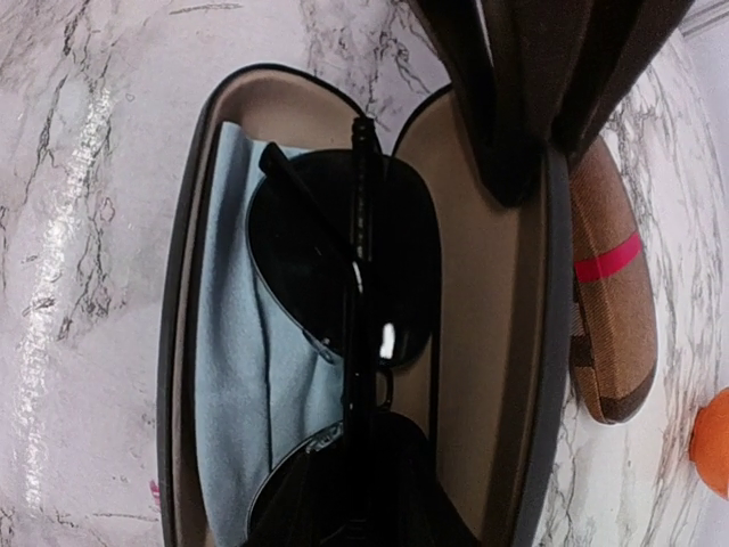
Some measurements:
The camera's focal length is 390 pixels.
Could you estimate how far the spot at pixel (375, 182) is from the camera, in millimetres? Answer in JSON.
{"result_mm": 97}
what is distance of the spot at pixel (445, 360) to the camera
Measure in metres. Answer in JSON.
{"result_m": 0.097}
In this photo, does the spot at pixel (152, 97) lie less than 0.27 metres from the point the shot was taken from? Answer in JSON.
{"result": true}
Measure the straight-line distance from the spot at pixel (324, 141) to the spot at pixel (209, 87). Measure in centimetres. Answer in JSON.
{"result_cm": 5.3}
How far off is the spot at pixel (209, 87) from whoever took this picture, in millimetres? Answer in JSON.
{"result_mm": 122}
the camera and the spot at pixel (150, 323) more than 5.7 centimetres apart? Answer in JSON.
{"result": true}
